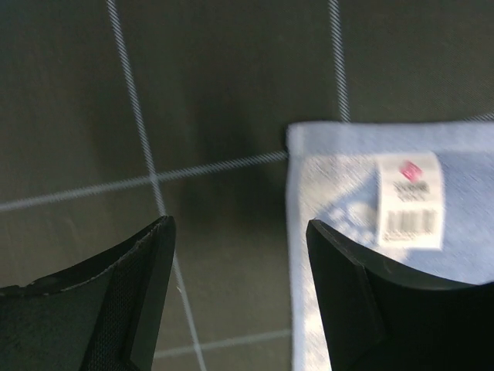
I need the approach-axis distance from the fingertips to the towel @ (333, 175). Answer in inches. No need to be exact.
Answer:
Approx. 1 in
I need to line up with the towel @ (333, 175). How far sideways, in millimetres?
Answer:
Right by 49 mm
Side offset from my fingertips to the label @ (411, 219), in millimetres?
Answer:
Right by 86 mm
